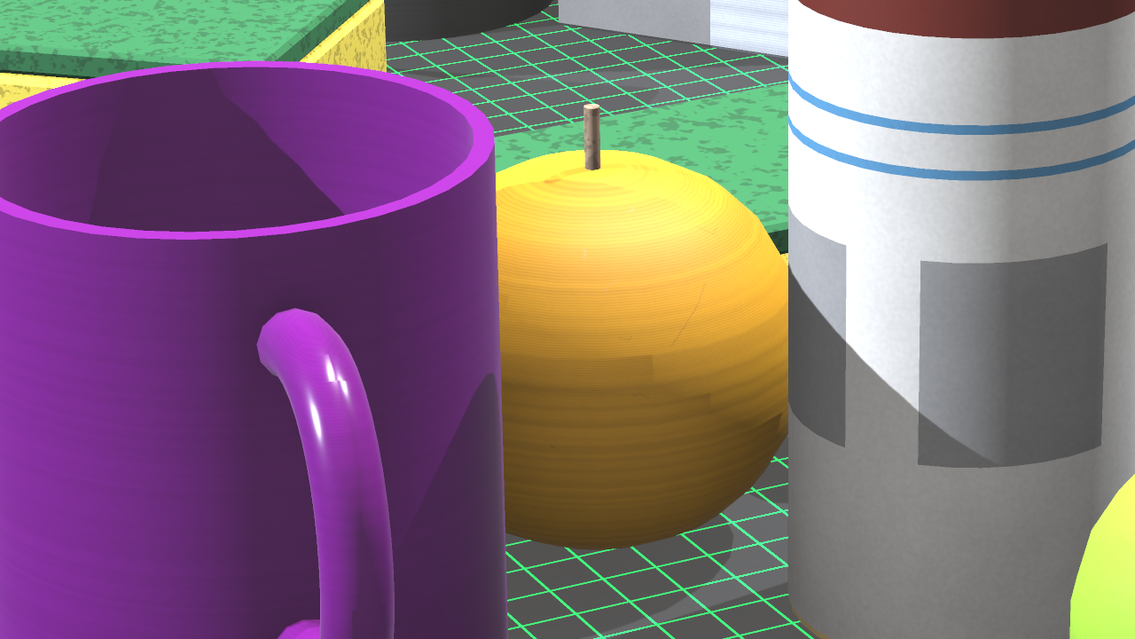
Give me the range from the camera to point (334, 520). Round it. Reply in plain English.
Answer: It's roughly 53 centimeters from the lens.
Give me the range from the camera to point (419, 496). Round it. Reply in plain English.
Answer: It's roughly 57 centimeters from the lens.
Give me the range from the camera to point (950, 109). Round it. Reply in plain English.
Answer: It's roughly 57 centimeters from the lens.
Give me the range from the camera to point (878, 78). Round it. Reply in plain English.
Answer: It's roughly 57 centimeters from the lens.
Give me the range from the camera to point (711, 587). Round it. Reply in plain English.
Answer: It's roughly 64 centimeters from the lens.
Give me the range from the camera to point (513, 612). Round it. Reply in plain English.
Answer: It's roughly 63 centimeters from the lens.
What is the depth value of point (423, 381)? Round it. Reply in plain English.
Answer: Maybe 57 centimeters.
